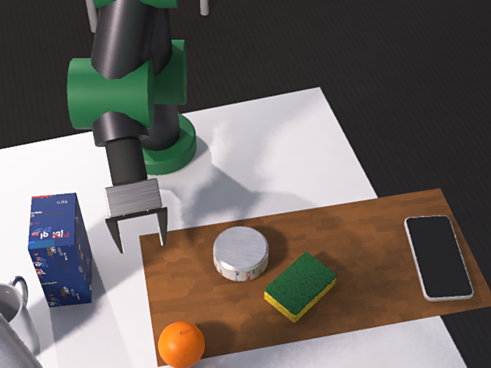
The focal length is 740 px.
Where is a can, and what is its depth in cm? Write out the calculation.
Pixel: (241, 253)
Endpoints: (213, 253), (268, 253)
Apparent size = 268 - 213 = 55 px
Physical size ≈ 8.3 cm
Depth = focal length × physical size / apparent size = 740 × 8.3 / 55 = 111.7 cm
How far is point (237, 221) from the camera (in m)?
1.209
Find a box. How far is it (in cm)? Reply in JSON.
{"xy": [60, 249], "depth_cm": 99.6}
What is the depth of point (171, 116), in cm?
121.8
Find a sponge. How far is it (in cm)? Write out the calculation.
Pixel: (300, 287)
Endpoints: (276, 308), (322, 264)
Apparent size = √((322 - 276)² + (308 - 264)²) = 64 px
Physical size ≈ 9.8 cm
Depth = focal length × physical size / apparent size = 740 × 9.8 / 64 = 113.3 cm
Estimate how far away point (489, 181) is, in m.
2.096
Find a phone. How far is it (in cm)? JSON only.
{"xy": [438, 258], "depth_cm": 115.5}
